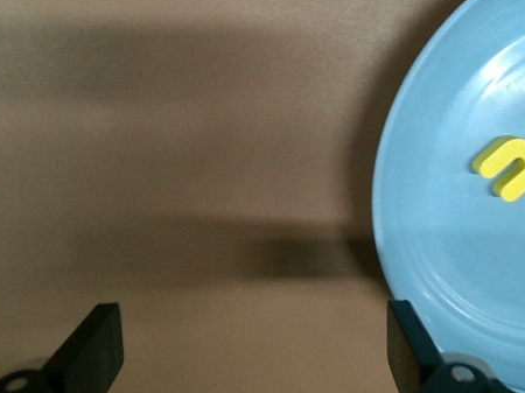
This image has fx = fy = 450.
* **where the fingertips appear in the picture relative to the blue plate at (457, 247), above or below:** below
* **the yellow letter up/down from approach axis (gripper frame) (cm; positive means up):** +4.6
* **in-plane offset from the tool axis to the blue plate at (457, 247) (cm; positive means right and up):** [+8.8, +0.9]
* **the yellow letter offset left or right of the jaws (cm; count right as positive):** +10.7
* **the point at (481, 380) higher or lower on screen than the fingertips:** lower
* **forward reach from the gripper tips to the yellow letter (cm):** 3.2
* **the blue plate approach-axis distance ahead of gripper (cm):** 3.6
